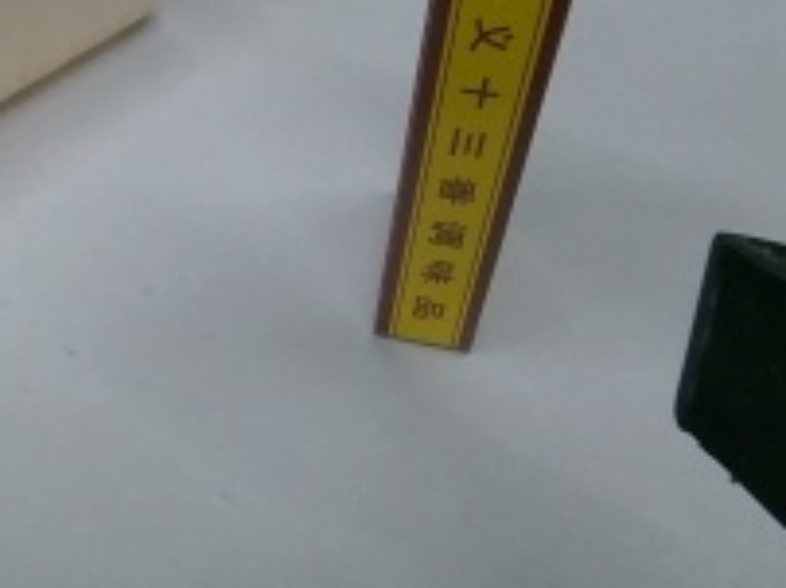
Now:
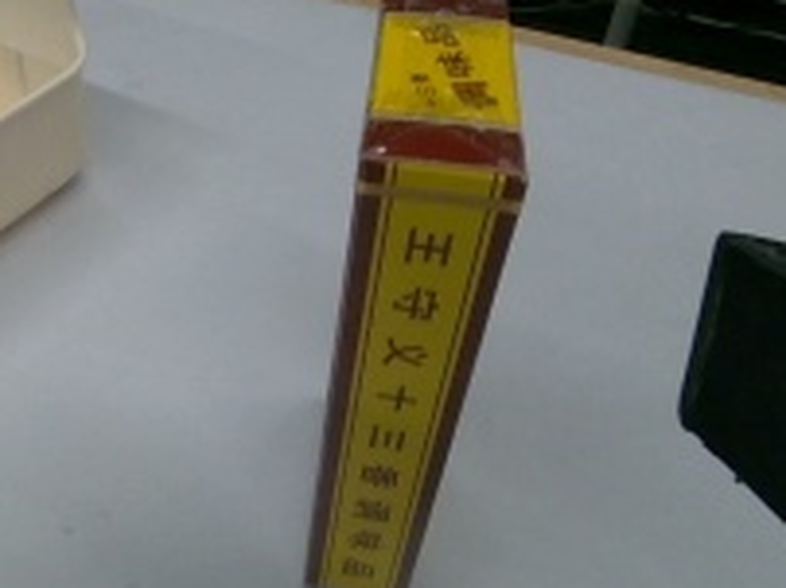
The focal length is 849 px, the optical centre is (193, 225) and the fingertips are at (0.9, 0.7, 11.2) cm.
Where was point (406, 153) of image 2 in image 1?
out of view
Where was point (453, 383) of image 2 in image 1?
[535, 74]
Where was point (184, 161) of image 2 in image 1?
[256, 8]
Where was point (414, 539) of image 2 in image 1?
[485, 270]
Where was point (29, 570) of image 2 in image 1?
[112, 319]
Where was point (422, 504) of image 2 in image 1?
[496, 223]
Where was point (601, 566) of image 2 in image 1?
[663, 329]
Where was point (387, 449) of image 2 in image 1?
[466, 157]
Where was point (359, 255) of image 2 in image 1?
out of view
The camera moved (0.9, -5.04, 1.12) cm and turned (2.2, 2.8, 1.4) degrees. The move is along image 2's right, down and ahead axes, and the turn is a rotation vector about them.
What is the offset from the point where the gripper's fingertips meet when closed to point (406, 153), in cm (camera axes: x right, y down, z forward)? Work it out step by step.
Same point in image 1: out of view, so can't triangulate
Depth by eye: about 12.1 cm
Right of the camera = (x - centre x) * depth / focal length = (406 - 193) * 12.1 / 849 = 3.0 cm
Down from the camera = (y - centre y) * depth / focal length = (153 - 225) * 12.1 / 849 = -1.0 cm
Offset = (right, down, depth) - fingertips = (3.0, -1.0, 12.1) - (0.9, 0.7, 11.2) = (2.1, -1.7, 0.9) cm
Is that point where the fingertips would close? maybe
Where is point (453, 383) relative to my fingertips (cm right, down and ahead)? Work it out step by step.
Same point in image 1: (535, 74)
Lens distortion: small
Without the rotation = (535, 74) rotated by (-2.2, -2.8, -1.4) degrees = (482, 102)
Disparity in y = 102 - 383 = -281 px
Pixels from centre = 102 - 225 = -123 px
Depth = (focal length * move down - pixels from centre * move ahead) / disparity = (849 * (-5.04) - (-123) * 1.12) / (-281) = (-4278.96 - (-137.76)) / (-281) = -4141.2 / (-281) = 14.7 cm
Right of the camera = (x - centre x) * depth / focal length = (453 - 193) * 14.7 / 849 = 4.5 cm
Down from the camera = (y - centre y) * depth / focal length = (383 - 225) * 14.7 / 849 = 2.7 cm
Offset = (right, down, depth) - fingertips = (4.5, 2.7, 14.7) - (0.9, 0.7, 11.2) = (3.6, 2.0, 3.5) cm
Is that point where the fingertips would close? no
